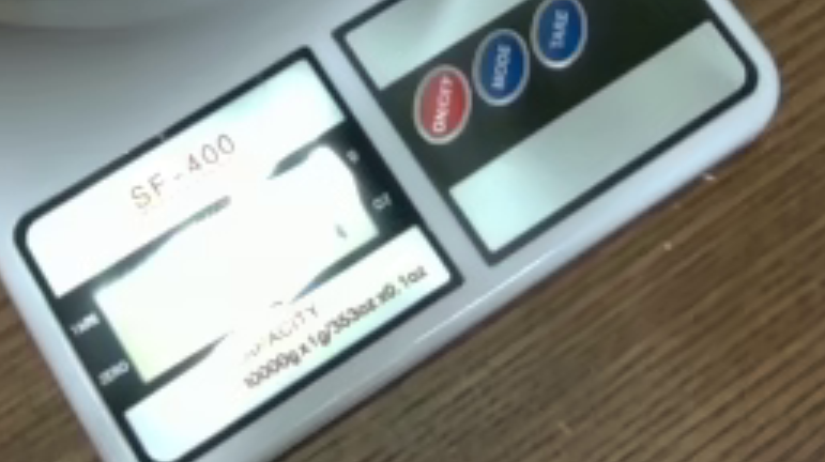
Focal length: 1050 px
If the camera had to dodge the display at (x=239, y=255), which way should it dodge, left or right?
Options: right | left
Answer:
right
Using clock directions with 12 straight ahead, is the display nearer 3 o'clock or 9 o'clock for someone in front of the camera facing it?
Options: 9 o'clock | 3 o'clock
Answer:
3 o'clock
